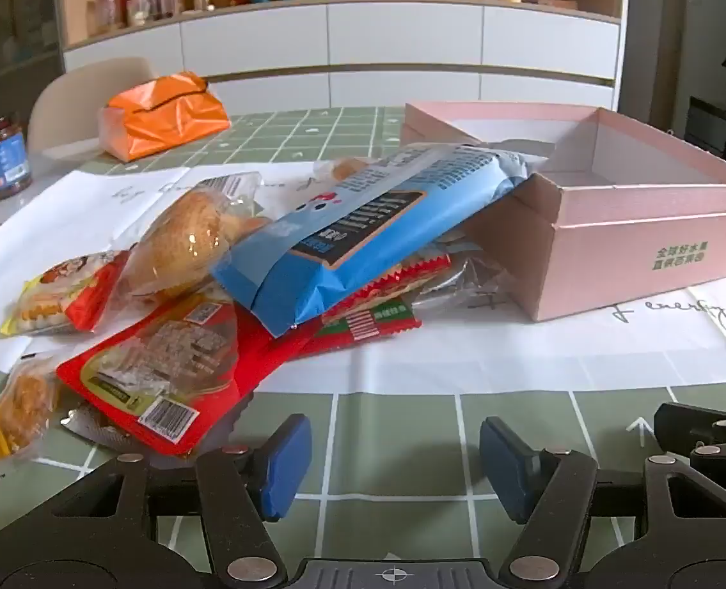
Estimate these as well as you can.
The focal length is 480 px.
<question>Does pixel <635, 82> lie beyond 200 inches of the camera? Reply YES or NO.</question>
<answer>NO</answer>
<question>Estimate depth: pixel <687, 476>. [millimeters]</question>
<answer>~71 millimeters</answer>
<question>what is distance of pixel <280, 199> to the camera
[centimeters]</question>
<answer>~35.7 centimeters</answer>
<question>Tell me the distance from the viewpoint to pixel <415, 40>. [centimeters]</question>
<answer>~115.8 centimeters</answer>
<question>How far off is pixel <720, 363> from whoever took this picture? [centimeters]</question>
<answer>~18.6 centimeters</answer>
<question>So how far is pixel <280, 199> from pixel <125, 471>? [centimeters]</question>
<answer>~29.6 centimeters</answer>
